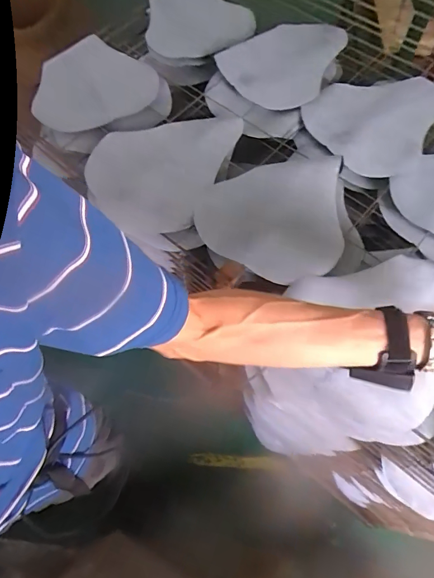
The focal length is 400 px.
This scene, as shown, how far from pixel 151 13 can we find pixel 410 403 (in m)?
0.975

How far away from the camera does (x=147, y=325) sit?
0.325 metres

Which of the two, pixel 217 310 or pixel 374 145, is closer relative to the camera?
pixel 217 310

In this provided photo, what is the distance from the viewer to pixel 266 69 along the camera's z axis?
83.7 cm

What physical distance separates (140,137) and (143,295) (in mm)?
533

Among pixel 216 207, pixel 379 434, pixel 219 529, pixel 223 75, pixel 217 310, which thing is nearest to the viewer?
pixel 217 310

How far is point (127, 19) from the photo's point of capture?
4.082 ft

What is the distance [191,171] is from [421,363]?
487 mm

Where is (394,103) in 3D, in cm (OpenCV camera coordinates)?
(35.8, -37.5, 81.1)

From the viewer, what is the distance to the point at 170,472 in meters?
1.453

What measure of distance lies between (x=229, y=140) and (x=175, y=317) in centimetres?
52.3

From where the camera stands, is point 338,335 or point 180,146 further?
point 180,146

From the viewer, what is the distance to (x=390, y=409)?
1.803 feet

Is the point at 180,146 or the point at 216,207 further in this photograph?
the point at 180,146

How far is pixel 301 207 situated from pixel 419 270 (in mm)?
207

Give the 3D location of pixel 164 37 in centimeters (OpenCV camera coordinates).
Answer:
(-12.1, -57.7, 91.7)

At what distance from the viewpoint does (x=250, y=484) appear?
141.9 centimetres

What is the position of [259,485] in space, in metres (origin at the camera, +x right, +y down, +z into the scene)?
(0.151, 0.694, 1.413)

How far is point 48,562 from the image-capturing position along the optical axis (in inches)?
43.43

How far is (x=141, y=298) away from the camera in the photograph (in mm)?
320

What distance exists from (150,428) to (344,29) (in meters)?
1.325

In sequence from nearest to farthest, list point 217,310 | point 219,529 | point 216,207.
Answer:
1. point 217,310
2. point 216,207
3. point 219,529

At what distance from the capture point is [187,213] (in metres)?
0.670
